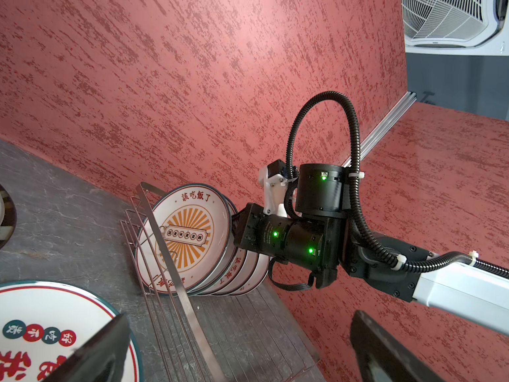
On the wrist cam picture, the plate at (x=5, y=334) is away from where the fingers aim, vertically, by 4.8 inches down.
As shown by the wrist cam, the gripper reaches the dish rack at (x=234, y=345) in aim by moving down.
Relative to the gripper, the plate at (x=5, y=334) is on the left.
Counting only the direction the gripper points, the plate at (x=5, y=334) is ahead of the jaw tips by 3.2 inches.
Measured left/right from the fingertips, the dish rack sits 0.3 inches left.
